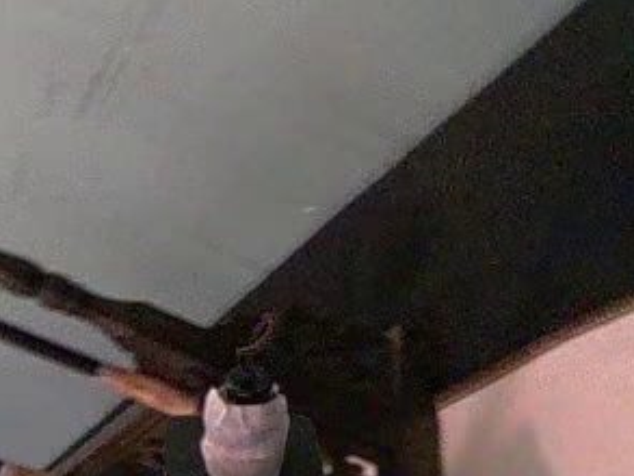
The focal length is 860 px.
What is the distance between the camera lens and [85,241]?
0.552 meters

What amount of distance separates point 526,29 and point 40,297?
0.832 feet

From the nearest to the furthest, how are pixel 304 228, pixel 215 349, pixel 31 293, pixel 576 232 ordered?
1. pixel 31 293
2. pixel 215 349
3. pixel 576 232
4. pixel 304 228

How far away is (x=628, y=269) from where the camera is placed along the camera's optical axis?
29.9 centimetres

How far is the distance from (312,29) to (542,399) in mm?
199

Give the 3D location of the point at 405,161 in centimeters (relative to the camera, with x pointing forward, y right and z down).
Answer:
(46.0, 4.6, -4.1)

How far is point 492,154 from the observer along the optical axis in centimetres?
39.2

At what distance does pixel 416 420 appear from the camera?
34.3 cm

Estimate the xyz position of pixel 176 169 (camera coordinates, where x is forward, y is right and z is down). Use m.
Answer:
(0.492, -0.082, -0.040)

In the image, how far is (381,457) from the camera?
1.068 feet

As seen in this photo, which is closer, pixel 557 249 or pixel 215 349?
pixel 215 349

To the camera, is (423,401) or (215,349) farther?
(423,401)

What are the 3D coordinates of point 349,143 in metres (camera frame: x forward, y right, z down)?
(0.467, 0.017, -0.051)

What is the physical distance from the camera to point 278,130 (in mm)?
462

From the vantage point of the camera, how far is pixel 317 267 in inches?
19.73

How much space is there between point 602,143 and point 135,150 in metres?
0.256

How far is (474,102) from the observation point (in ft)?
1.384

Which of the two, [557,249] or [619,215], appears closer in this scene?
[619,215]

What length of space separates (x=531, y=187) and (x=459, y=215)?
44 millimetres

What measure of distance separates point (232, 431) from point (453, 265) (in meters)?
0.255

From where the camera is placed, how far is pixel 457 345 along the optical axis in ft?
1.186

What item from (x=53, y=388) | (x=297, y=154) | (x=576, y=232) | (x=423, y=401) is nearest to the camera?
(x=576, y=232)
